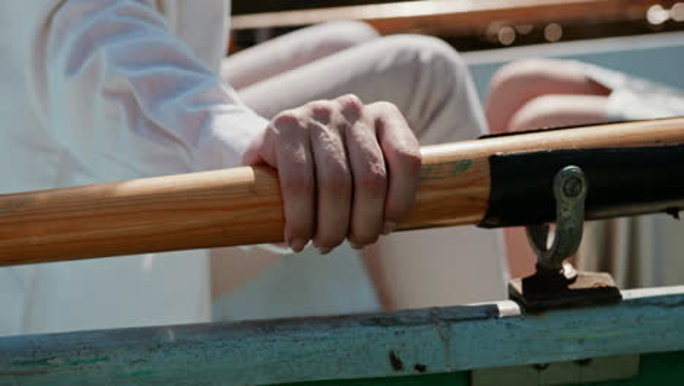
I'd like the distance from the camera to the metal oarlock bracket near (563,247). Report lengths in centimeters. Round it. 82cm
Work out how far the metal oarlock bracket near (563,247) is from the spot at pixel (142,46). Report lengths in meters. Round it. 0.31m
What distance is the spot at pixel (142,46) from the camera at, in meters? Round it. 0.92m
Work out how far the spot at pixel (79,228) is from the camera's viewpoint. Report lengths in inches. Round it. 31in
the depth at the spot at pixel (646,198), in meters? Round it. 0.84m
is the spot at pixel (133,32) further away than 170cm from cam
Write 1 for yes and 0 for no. 0
